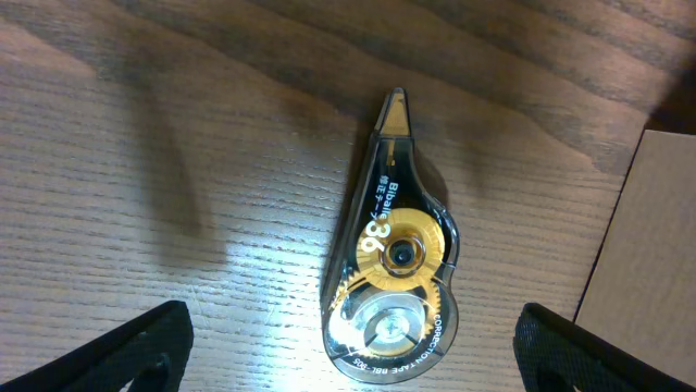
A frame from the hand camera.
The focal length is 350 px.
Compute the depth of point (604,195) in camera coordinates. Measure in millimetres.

129

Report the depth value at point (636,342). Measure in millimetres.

123

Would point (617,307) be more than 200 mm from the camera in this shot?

No

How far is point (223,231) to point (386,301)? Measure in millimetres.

57

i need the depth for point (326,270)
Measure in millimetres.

124

